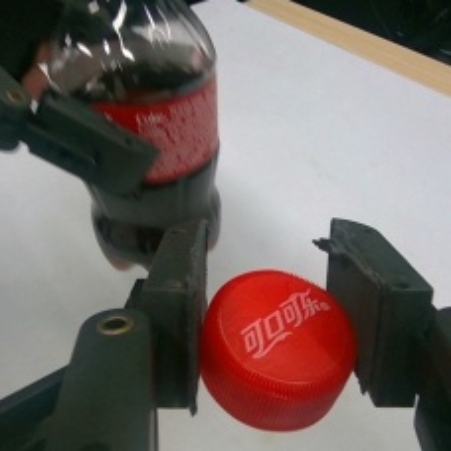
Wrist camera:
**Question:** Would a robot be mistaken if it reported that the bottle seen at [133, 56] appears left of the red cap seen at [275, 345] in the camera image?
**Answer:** No

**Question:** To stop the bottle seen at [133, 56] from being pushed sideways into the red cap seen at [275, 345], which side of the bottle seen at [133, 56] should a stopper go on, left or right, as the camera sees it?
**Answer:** Right

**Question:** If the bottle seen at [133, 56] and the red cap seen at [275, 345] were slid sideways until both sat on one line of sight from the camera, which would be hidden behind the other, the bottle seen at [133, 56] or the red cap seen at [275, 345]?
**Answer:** The bottle

